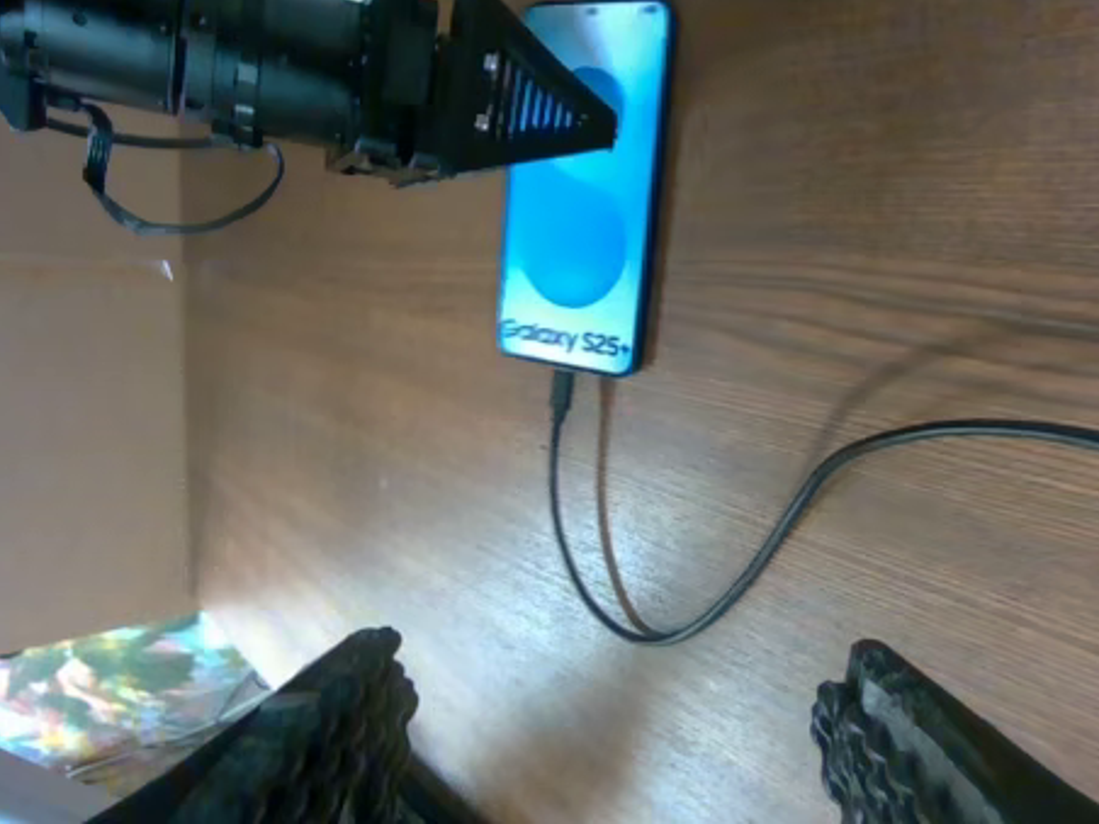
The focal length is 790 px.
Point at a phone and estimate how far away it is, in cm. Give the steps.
Location: (579, 219)
Opposite edges: (567, 366), (600, 1)
Span in pixels = √((600 - 567)² + (366 - 1)²) = 366 px
Actual span ≈ 16.1 cm
Distance from the camera = focal length · actual span / span in pixels = 790 · 16.1 / 366 = 34.8 cm
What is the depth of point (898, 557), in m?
0.268
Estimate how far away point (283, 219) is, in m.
0.645
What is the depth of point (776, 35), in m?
0.292
